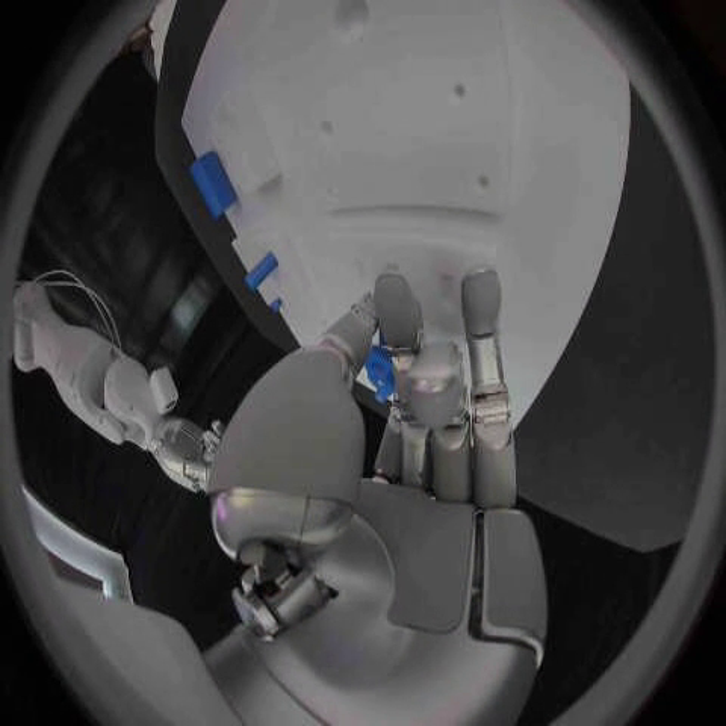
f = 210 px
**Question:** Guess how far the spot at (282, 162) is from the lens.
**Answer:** That's 121 millimeters.

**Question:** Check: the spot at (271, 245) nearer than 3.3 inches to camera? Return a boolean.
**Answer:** False

